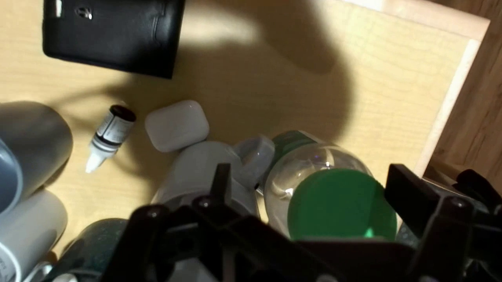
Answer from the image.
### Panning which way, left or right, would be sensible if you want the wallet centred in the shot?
Left.

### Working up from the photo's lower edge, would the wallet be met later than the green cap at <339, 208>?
Yes.

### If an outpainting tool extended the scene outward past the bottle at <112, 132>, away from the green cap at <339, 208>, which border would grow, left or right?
Left.

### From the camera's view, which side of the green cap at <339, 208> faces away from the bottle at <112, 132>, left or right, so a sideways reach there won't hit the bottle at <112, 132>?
Right.

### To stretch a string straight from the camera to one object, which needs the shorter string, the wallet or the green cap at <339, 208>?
The green cap.

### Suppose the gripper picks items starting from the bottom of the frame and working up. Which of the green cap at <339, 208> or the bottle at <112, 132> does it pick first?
The green cap.

